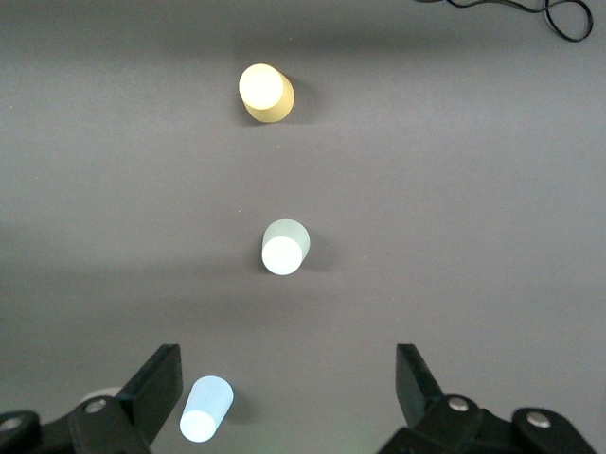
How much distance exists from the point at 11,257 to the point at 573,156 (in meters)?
0.925

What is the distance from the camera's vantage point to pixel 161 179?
22.92 inches

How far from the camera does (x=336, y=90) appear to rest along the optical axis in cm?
54.9

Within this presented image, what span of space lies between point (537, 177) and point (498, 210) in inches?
3.00

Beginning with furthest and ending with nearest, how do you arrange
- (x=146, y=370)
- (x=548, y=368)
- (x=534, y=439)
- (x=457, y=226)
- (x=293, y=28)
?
(x=548, y=368) → (x=457, y=226) → (x=293, y=28) → (x=146, y=370) → (x=534, y=439)

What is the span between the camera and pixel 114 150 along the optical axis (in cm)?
57.5

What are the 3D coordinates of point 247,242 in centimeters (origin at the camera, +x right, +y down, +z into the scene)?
(-9.5, 2.3, 59.9)

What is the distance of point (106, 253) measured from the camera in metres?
0.609

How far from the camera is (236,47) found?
1.774 feet

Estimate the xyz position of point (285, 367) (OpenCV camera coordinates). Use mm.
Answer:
(-35, 245, 642)

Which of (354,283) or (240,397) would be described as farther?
(240,397)

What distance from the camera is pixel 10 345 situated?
0.647 metres

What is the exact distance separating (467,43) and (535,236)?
31.9 centimetres

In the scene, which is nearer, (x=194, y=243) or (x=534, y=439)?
(x=534, y=439)

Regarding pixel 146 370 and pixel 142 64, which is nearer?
pixel 146 370

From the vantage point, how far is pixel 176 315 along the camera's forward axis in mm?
628

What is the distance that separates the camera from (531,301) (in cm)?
60.6

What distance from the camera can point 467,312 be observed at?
613 millimetres

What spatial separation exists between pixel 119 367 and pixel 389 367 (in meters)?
0.479

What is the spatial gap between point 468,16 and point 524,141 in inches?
7.96

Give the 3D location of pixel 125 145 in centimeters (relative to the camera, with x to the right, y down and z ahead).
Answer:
(-28.3, -13.1, 57.3)

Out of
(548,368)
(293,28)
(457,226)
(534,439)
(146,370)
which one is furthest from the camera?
(548,368)

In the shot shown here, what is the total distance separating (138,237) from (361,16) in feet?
1.598
